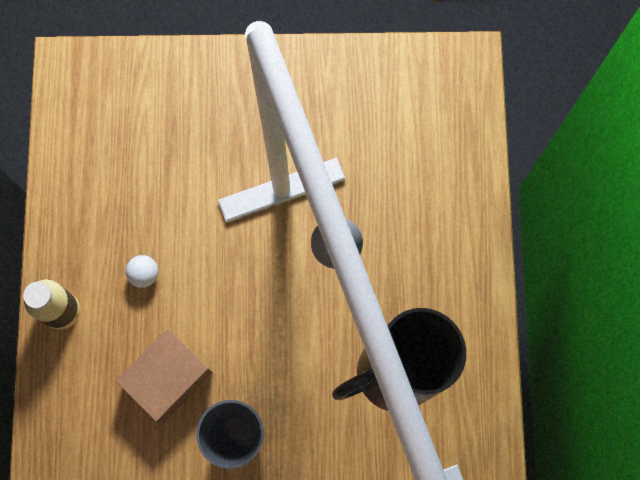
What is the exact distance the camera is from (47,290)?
1.154 meters

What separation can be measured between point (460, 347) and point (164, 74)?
2.226ft

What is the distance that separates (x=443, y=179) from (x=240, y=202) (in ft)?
0.852

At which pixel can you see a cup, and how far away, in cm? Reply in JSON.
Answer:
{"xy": [230, 434], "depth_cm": 122.0}

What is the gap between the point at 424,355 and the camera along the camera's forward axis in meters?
0.897

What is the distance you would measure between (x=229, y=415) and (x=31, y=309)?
261 millimetres

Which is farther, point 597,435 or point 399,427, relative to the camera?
point 597,435

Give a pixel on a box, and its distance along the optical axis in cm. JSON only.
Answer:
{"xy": [164, 377], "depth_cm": 118.9}

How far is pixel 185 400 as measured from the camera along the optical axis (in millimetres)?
1229

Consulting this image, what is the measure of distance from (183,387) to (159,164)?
29.6cm

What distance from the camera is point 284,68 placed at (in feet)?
2.697

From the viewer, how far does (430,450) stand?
750 mm

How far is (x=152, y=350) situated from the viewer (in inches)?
47.09

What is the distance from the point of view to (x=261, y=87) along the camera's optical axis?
92.2 cm

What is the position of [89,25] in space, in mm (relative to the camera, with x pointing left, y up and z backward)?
(498, 463, -2197)

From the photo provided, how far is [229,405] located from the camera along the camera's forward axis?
1153mm

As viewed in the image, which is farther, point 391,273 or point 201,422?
point 391,273

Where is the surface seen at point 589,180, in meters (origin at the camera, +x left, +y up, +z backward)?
(-0.412, 0.091, -1.554)

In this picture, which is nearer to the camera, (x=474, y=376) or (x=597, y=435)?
(x=474, y=376)
